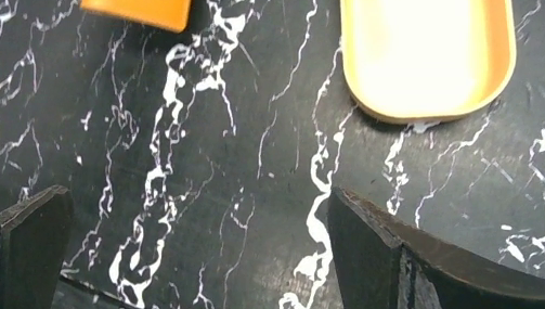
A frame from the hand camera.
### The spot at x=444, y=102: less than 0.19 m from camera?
no

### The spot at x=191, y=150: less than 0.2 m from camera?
no

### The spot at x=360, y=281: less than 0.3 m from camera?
yes

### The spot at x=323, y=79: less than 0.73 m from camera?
yes

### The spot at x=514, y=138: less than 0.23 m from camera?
no

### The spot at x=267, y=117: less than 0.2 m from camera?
no

